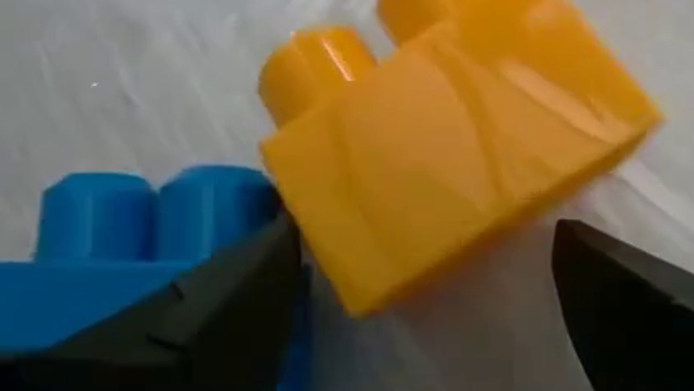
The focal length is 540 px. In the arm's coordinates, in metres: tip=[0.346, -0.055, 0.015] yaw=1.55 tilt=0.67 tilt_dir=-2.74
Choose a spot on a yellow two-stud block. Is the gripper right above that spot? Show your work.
Yellow two-stud block: pixel (457, 122)
Going straight down, the gripper lands at: (433, 240)
Error right in the image ≈ 0.009 m
Error up in the image ≈ 0.019 m
Image right, in the arm's axes = (cos(yaw), sin(yaw)) = (cos(1.55), sin(1.55)) = (0.021, 1.000)
Image up, in the arm's axes = (-sin(yaw), cos(yaw)) = (-1.000, 0.021)
Move = error right × image right + error up × image up = 0.009 × (0.021, 1.000) + 0.019 × (-1.000, 0.021) = (-0.019, 0.009) m
Target = tip + move = (0.346, -0.055) + (-0.019, 0.009) = (0.327, -0.046) m
Length of the move = √((-0.019)² + 0.009²) = 0.021 m
Lined up (within 0.02 m)? 0.021 ≥ 0.02, so no
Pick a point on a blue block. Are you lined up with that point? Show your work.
Blue block: pixel (137, 253)
Going straight down, the gripper lands at: (433, 240)
Error right in the image ≈ -0.060 m
Error up in the image ≈ -0.002 m
Image right, in the arm's axes = (cos(yaw), sin(yaw)) = (cos(1.55), sin(1.55)) = (0.021, 1.000)
Image up, in the arm's axes = (-sin(yaw), cos(yaw)) = (-1.000, 0.021)
Move = error right × image right + error up × image up = -0.060 × (0.021, 1.000) + (-0.002) × (-1.000, 0.021) = (0.001, -0.060) m
Target = tip + move = (0.346, -0.055) + (0.001, -0.060) = (0.347, -0.115) m
Length of the move = √(0.001² + (-0.060)²) = 0.060 m
Lined up (within 0.02 m)? 0.060 ≥ 0.02, so no
